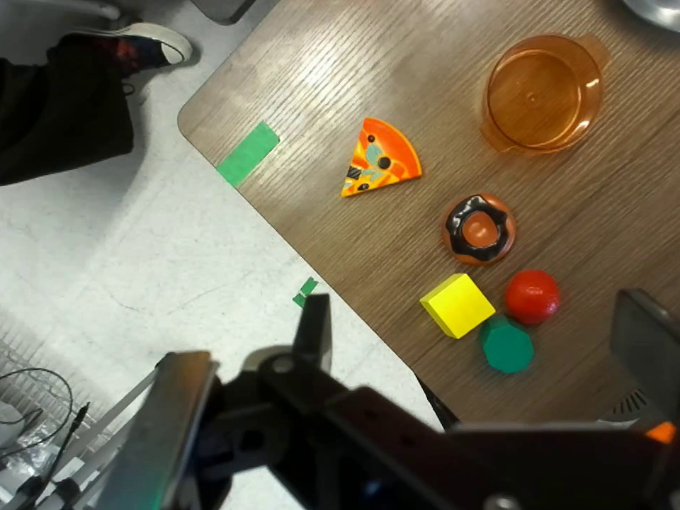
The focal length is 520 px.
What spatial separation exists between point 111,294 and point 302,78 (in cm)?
100.5

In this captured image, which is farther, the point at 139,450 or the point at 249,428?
the point at 249,428

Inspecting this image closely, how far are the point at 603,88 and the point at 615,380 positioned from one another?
24.7 cm

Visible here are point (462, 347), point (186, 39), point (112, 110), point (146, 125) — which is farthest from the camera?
point (146, 125)

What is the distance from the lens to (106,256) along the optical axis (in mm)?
1259

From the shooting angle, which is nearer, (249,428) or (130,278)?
(249,428)

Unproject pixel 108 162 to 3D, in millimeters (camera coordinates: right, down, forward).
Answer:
(-520, -209, 1219)

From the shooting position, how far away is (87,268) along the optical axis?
1272 millimetres

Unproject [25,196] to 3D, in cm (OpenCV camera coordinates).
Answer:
(-72.7, -13.6, 126.9)

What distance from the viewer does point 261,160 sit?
1.494 ft

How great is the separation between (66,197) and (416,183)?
1.07 metres

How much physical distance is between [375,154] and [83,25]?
3.146 ft

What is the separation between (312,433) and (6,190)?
4.657ft

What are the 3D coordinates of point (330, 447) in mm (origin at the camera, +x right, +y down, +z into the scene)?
(-2, 34, 92)

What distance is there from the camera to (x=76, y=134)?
94.8 cm

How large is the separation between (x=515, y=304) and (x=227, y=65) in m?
0.31

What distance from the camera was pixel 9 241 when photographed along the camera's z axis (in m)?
1.29

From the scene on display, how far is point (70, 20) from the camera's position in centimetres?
109.8

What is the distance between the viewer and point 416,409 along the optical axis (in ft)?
3.94

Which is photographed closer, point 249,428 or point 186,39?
point 249,428

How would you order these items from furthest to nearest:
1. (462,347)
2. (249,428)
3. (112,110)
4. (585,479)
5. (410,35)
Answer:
(112,110) → (462,347) → (410,35) → (249,428) → (585,479)

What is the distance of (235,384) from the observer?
4.64 inches

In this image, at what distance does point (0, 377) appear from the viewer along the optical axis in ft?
4.12
